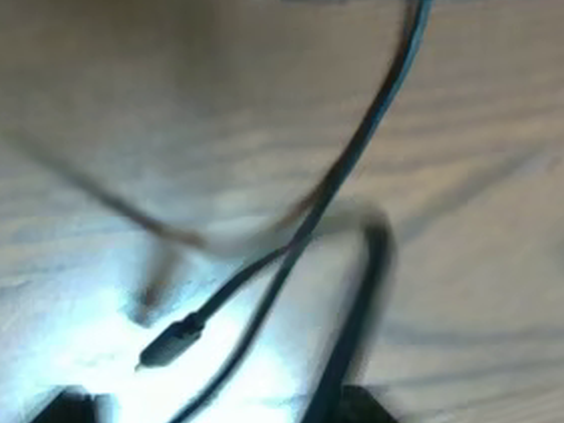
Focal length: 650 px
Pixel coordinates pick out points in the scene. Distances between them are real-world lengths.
the point at [456, 27] → the point at [275, 75] length:
0.071m
depth reading for the point at [442, 121]:
0.251m
the point at [247, 257] / the point at [442, 149] distance:
0.084m
the point at [275, 75] depth from viewpoint:
0.232m
depth of the point at [398, 81]:
0.244m
the point at [402, 183] distance from the point at [442, 121]:
0.028m
